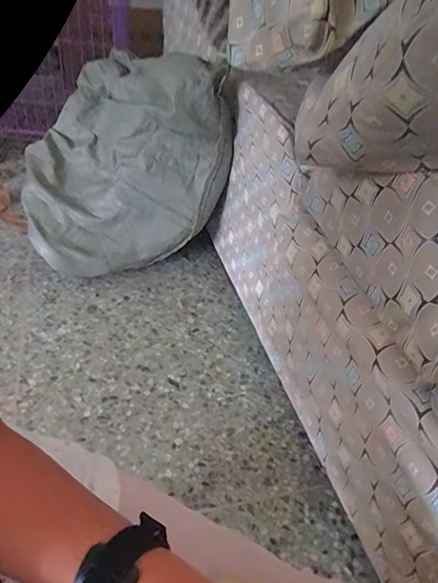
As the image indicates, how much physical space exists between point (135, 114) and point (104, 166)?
0.553 feet

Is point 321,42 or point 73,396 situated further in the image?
point 73,396

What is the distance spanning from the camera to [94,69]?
1.211 meters

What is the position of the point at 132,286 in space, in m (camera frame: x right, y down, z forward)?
(-0.245, -0.015, 1.244)

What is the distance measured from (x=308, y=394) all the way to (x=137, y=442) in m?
0.365

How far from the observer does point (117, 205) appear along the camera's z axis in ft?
3.796

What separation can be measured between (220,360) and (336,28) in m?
0.744

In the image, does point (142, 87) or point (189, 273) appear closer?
point (142, 87)

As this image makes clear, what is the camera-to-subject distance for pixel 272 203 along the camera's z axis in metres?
0.909

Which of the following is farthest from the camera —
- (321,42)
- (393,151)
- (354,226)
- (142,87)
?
(142,87)

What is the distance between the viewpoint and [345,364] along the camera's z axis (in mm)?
703

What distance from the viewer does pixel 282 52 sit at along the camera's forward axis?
59.4 centimetres

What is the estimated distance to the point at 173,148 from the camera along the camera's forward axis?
3.576 ft

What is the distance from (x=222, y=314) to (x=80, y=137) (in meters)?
0.630

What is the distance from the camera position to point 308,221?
81.5 centimetres

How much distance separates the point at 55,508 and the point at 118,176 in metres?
0.994

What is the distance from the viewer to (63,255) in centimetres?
113.0

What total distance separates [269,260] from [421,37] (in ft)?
1.982

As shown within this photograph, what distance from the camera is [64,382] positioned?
38.81 inches

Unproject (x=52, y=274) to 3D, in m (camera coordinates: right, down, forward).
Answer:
(-0.471, -0.047, 1.237)

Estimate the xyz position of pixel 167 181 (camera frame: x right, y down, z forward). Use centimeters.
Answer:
(-13.6, -28.9, 114.4)

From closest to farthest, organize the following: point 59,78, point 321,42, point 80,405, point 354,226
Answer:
point 321,42, point 354,226, point 80,405, point 59,78

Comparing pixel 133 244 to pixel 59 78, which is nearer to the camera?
pixel 133 244
